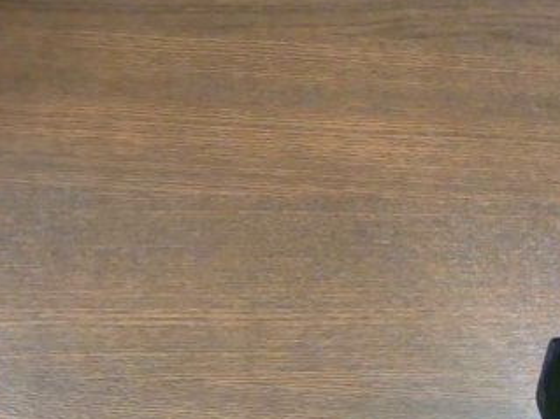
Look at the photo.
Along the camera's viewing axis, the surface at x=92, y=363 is 292 millimeters out.
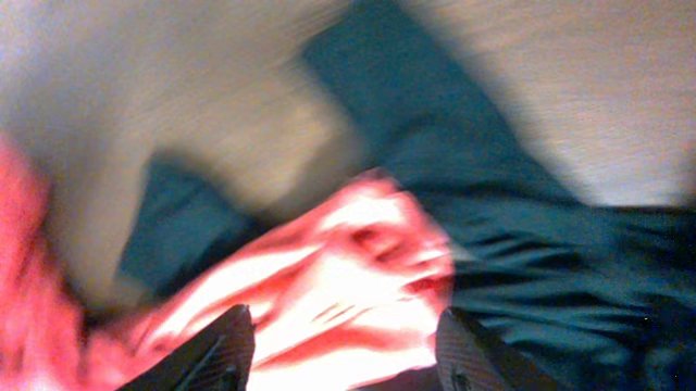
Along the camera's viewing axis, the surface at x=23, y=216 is 337 millimeters out.
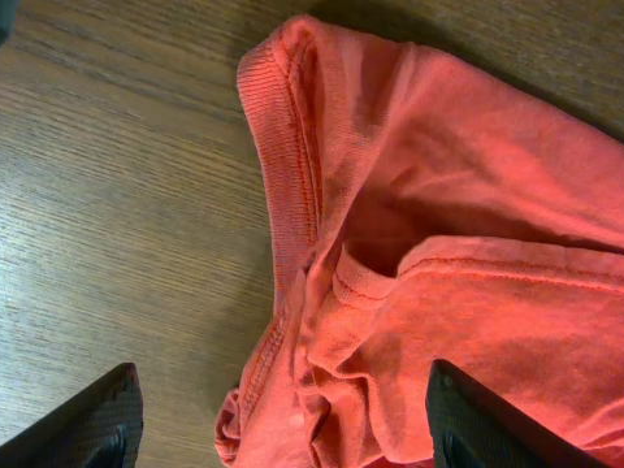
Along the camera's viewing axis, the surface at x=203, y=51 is 147 millimeters out.
